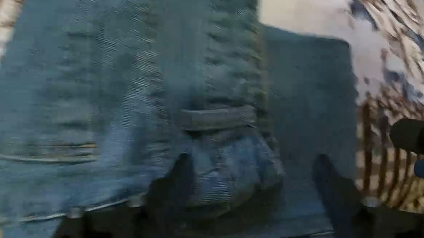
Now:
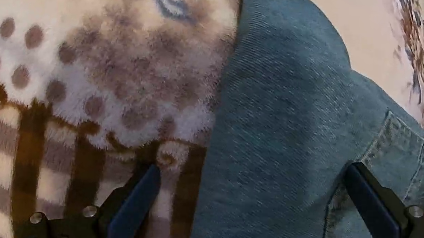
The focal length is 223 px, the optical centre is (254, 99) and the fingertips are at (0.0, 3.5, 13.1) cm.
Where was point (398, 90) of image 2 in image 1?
[324, 15]
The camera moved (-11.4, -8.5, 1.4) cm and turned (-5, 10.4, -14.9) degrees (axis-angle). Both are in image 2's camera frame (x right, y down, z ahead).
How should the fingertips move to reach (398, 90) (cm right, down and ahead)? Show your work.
In image 1: (324, 15)
Lens distortion: too large to triangulate
Depth ≈ 22.5 cm
Right of the camera ≈ 17.3 cm
Down from the camera ≈ -1.1 cm
From the fingertips = (right, down, depth) − fingertips = (17.3, -1.1, 22.5) − (0.0, 3.5, 13.1) = (17.3, -4.6, 9.4) cm
Would the fingertips close on that exact spot? no
